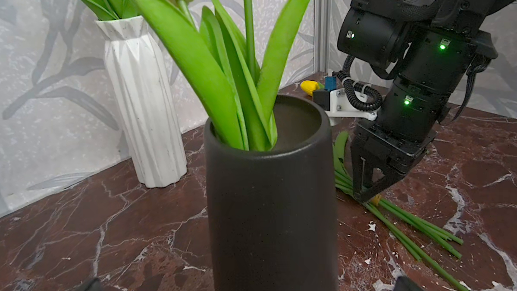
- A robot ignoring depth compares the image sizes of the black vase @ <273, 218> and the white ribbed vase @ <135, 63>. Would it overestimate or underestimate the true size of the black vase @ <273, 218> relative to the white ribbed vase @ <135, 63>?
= overestimate
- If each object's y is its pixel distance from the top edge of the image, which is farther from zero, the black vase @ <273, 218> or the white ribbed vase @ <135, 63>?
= the black vase
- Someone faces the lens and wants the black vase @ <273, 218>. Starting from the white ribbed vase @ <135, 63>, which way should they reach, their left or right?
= left
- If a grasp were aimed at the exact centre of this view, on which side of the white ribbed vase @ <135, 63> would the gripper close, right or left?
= right
